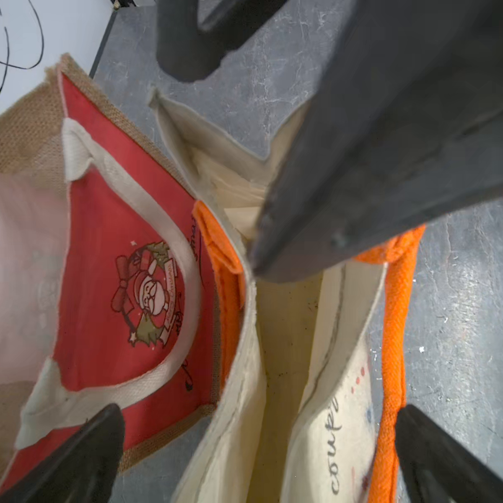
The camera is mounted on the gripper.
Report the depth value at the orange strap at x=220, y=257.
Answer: 0.134 metres
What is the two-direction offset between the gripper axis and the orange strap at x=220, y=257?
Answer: Left 0.019 metres, up 0.026 metres
